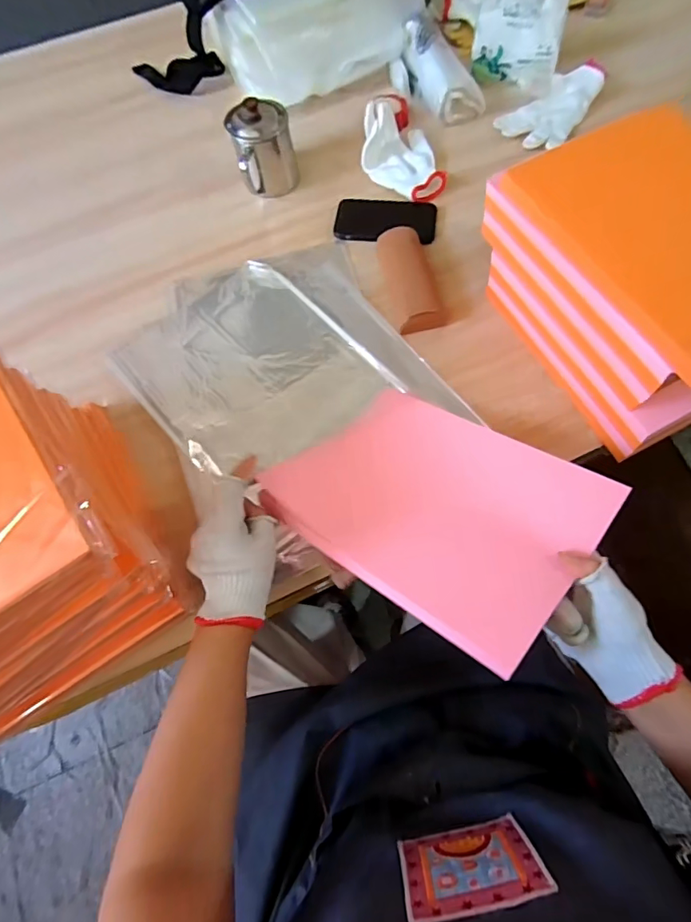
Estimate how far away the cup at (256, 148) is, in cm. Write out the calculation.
Edge pixels: (248, 97), (282, 196)
True size ≈ 15.9 cm
Size in pixels = sqrt((282 - 248)^2 + (196 - 97)^2) = 105 px
Focal length ≈ 470 px
Distance from the camera = focal length * true size / size in pixels = 470 * 15.9 / 105 = 71.2 cm
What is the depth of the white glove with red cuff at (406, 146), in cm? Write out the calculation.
Edge pixels: (375, 97), (431, 201)
True size ≈ 18.4 cm
Size in pixels = sqrt((431 - 375)^2 + (201 - 97)^2) = 118 px
Distance from the camera = focal length * true size / size in pixels = 470 * 18.4 / 118 = 73.3 cm
